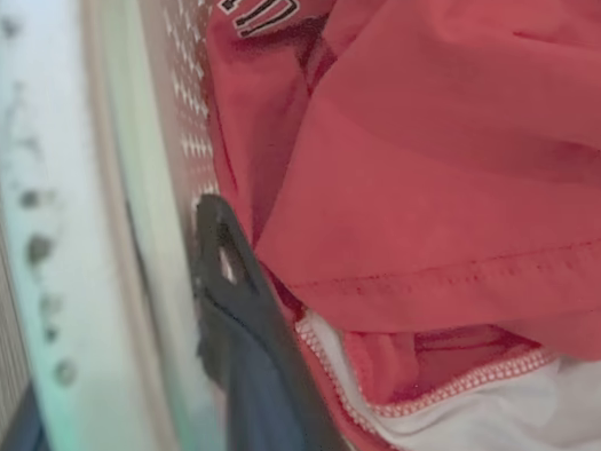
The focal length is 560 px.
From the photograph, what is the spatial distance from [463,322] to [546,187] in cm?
4.3

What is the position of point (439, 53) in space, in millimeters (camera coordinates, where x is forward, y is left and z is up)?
(133, -32, 40)

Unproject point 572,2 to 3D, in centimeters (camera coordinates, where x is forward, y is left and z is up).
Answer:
(16.6, -7.7, 6.3)

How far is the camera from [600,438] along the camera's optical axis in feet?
0.635

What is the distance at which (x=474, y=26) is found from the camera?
5.20 inches

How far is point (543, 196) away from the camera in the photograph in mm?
163

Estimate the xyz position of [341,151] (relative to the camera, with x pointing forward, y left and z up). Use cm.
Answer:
(15.3, -1.1, 2.0)

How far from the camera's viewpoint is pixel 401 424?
0.572 ft

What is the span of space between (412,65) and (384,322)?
7.3 cm

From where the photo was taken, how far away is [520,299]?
0.554ft

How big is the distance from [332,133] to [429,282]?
0.163 ft

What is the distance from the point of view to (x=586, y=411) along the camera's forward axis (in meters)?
0.194

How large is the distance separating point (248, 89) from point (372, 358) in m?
0.088

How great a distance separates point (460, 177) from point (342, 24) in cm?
5.2

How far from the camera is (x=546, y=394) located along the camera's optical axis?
0.189 m

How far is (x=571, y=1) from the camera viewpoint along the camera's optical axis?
0.544ft

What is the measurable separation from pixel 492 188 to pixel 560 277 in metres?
0.031

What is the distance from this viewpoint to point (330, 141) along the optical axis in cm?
15.2
